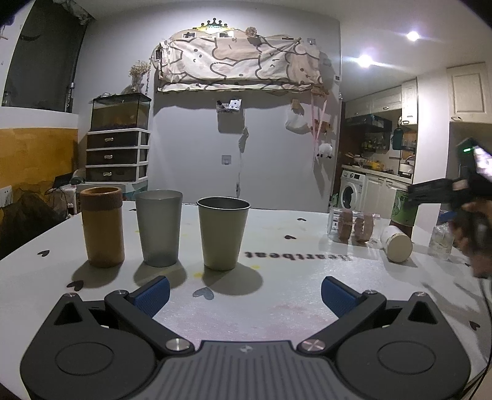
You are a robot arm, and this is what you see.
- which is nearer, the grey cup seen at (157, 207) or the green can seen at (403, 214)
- The grey cup
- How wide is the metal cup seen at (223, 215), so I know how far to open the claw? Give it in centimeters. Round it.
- 7 centimeters
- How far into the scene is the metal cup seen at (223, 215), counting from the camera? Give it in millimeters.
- 320 millimeters
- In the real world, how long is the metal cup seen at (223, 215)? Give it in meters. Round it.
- 0.12 meters
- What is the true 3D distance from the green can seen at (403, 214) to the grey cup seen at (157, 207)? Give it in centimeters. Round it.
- 56 centimeters
